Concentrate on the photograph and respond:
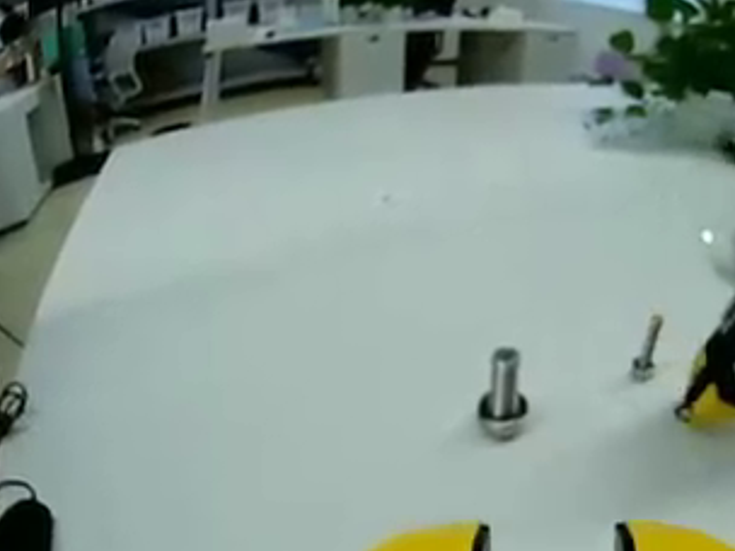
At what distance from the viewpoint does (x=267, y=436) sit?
366 millimetres

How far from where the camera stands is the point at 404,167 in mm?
790

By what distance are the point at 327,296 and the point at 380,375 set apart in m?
0.127

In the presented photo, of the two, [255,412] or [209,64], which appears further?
[209,64]

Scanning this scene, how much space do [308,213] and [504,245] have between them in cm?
26.2

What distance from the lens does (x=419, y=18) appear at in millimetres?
3379

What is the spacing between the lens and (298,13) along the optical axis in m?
3.170

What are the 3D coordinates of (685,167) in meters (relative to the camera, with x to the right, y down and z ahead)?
(0.547, -0.201, 0.763)

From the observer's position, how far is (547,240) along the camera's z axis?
22.30 inches

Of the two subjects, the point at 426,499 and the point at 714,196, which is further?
the point at 714,196

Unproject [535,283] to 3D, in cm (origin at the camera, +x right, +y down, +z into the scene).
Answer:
(16.8, 0.8, 49.3)

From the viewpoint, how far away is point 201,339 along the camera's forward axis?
0.471 metres

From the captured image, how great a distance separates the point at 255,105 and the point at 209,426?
4.295m

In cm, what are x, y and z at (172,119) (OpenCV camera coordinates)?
(-184.1, -134.6, 425.5)

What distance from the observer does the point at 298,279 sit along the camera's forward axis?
1.778 ft

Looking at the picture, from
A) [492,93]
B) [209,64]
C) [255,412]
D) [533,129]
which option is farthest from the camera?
[209,64]

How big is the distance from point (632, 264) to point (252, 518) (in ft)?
1.498

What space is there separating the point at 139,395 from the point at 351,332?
0.206m

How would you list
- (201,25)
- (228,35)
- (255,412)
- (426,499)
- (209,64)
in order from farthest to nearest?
(201,25)
(209,64)
(228,35)
(255,412)
(426,499)

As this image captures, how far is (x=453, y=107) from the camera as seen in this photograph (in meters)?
1.104

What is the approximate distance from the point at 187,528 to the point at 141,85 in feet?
16.528

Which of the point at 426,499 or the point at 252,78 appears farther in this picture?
the point at 252,78

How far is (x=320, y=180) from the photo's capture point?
0.768 meters
